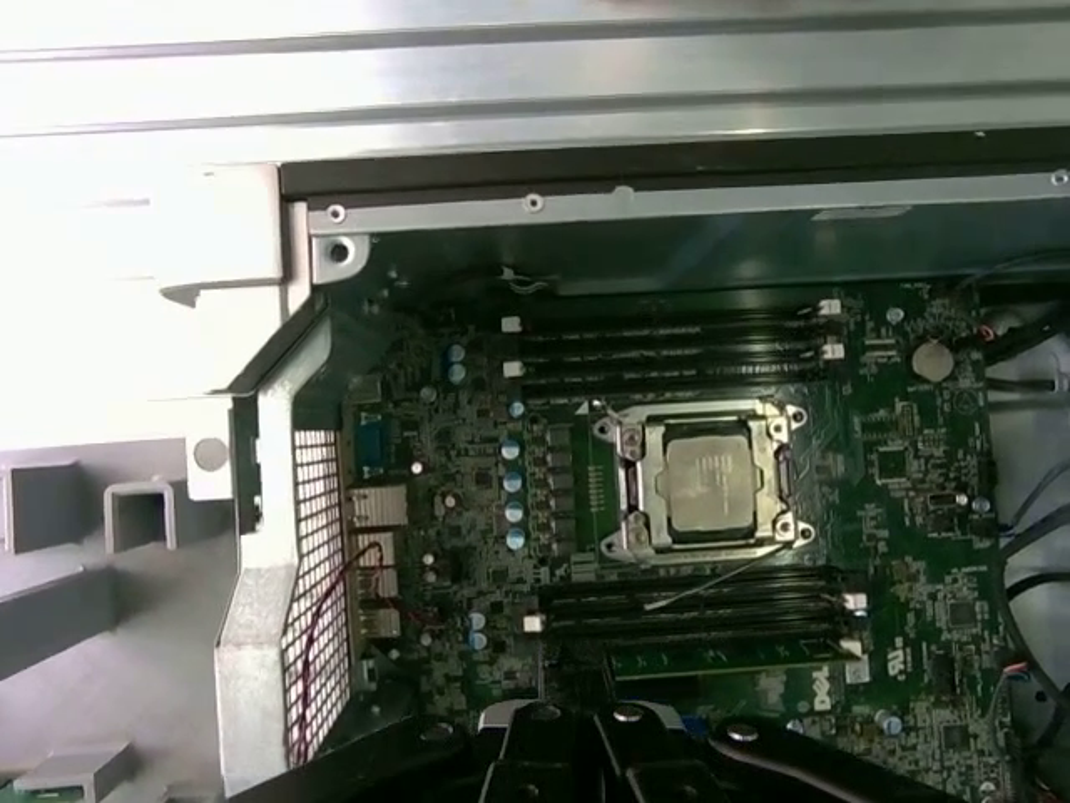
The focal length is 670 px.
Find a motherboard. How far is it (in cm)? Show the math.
Pixel: (704, 502)
Edge pixels: (359, 563), (994, 540)
Size in pixels = √((994 − 359)² + (563 − 540)²) = 635 px
Real size ≈ 30.0 cm
Depth = focal length × real size / size in pixels = 670 × 30.0 / 635 = 31.7 cm
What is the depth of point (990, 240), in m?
0.25
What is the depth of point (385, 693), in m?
0.29
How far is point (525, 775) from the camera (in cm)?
9.1
